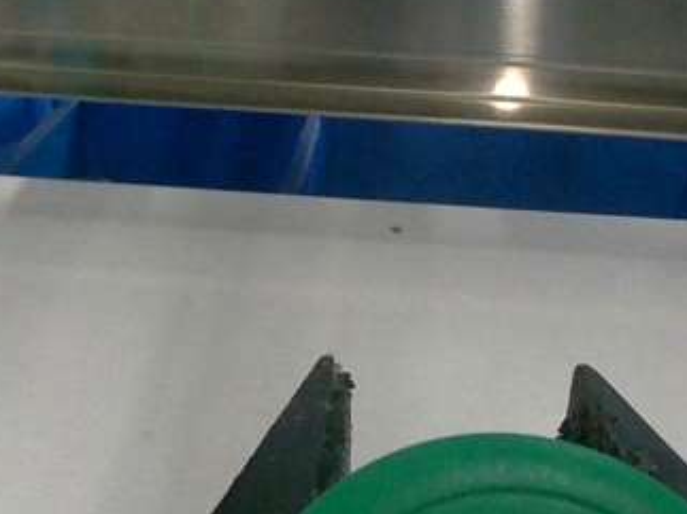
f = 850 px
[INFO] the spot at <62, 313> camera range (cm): 42.0
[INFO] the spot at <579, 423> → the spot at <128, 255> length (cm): 40.1
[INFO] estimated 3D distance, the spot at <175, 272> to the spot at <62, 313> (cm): 5.8
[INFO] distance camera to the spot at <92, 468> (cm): 35.6
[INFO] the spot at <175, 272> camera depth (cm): 44.4
